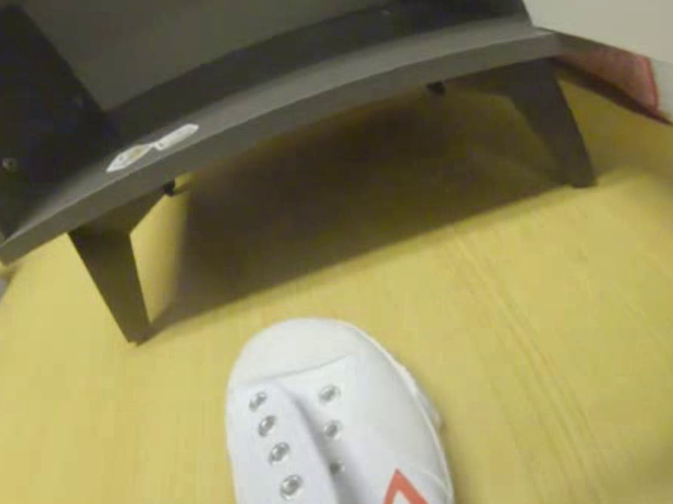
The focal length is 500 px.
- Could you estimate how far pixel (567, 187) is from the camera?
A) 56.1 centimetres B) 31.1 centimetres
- B) 31.1 centimetres
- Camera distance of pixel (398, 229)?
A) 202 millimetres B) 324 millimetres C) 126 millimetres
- B) 324 millimetres
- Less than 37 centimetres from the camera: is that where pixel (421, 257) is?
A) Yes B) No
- A) Yes
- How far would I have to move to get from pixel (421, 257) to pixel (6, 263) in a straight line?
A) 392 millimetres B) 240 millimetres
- B) 240 millimetres
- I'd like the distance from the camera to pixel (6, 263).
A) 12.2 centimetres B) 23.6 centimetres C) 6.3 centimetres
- B) 23.6 centimetres
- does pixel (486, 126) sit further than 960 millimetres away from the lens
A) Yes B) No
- B) No
